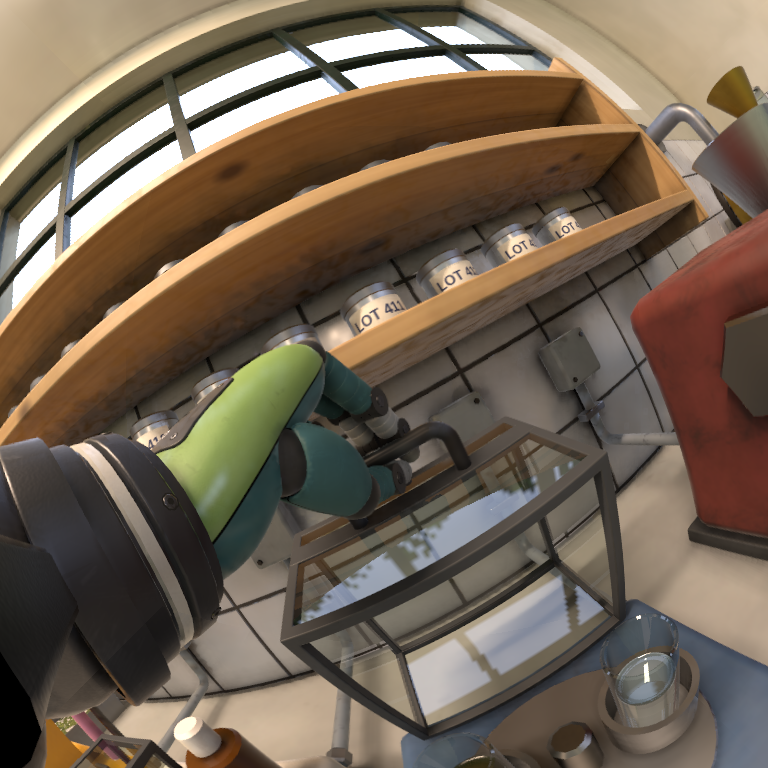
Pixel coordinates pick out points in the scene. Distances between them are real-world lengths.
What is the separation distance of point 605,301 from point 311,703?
761mm

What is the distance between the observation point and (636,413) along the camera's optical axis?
438 mm

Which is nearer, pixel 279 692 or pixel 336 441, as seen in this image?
pixel 336 441

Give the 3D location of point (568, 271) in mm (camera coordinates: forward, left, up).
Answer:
(356, -234, 143)

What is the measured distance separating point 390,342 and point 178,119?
104.4cm

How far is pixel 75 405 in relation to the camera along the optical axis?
11.26 inches

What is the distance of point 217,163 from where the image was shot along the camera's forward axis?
28.8cm

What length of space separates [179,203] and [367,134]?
265 millimetres

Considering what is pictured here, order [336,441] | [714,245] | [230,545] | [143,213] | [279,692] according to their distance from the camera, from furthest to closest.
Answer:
[279,692], [143,213], [714,245], [336,441], [230,545]

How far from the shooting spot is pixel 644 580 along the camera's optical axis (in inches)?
8.90

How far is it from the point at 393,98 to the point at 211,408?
1.450 feet

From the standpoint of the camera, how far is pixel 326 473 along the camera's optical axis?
0.325ft

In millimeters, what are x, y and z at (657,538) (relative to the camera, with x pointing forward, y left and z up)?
(266, -327, -185)

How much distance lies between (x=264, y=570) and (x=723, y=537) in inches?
21.64

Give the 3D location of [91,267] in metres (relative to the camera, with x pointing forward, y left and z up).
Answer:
(0.288, 0.380, 0.151)

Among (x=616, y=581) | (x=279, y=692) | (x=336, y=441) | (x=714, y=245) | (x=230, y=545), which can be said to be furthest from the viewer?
(x=279, y=692)

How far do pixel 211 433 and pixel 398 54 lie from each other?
4.141 feet

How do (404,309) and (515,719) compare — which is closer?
(515,719)

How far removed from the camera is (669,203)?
0.980 ft

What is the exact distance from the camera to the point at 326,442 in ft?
0.337

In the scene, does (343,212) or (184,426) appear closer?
(184,426)

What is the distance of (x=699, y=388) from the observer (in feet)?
0.571

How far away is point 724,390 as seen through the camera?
149mm
